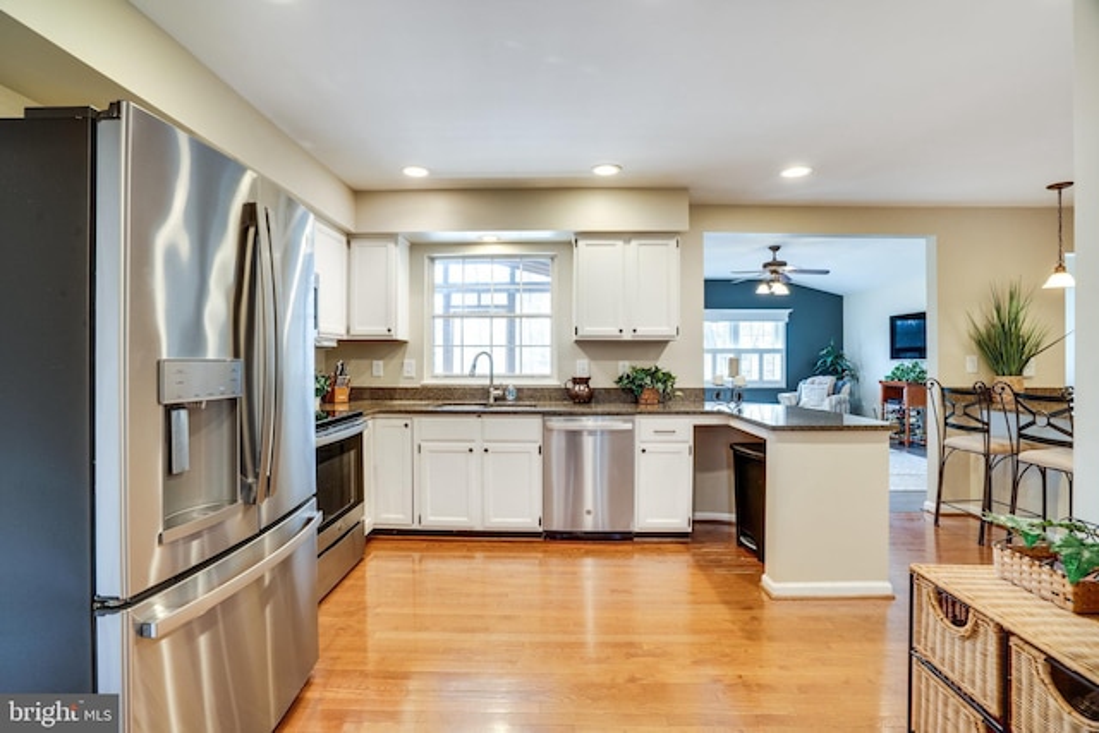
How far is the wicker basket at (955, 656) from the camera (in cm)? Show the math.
Opposite edges: (913, 573), (1003, 725)
True size: about 47.0 cm
Apparent size = sqrt((1003 - 913)^2 + (725 - 573)^2) = 177 px
Focal length: about 510 px
Depth = focal length * true size / apparent size = 510 * 47.0 / 177 = 135.4 cm
